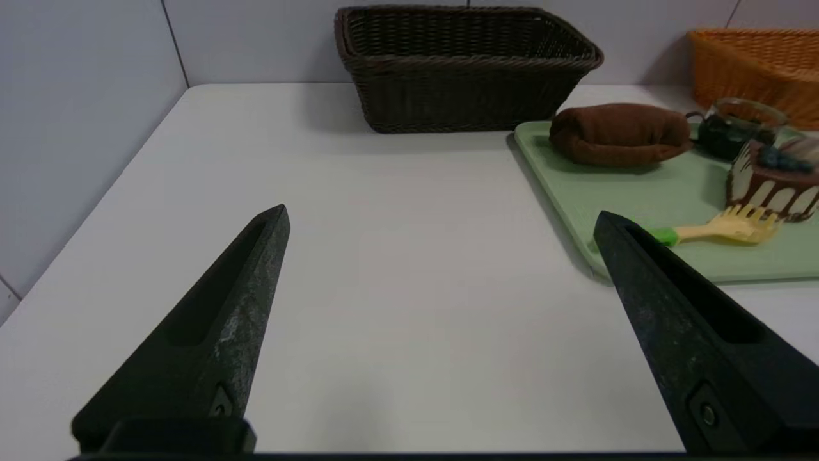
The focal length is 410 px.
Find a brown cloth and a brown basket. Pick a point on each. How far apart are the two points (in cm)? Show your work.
Brown cloth: pixel (610, 135), depth ≈ 41.2 cm
Brown basket: pixel (459, 69), depth ≈ 41.6 cm
Gap in the image plane ≈ 16.6 cm
Depth gap = 41.6 - 41.2 = 0.4 cm
Straight-line distance = √(gap in the image plane² + depth gap²) = √(16.6² + 0.4²) = 16.6 cm
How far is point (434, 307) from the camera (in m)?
0.298
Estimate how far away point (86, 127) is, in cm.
37.4
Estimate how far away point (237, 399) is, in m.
0.082
